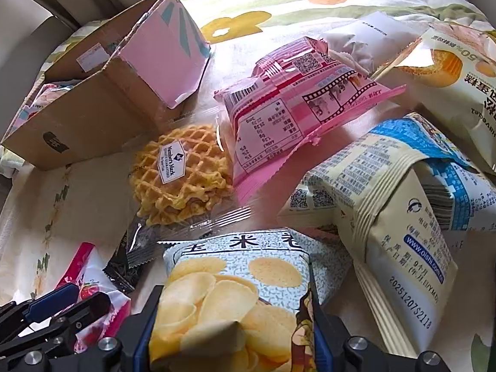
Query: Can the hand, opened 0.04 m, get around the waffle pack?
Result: No.
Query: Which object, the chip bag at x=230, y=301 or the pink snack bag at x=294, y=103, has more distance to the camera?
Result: The pink snack bag.
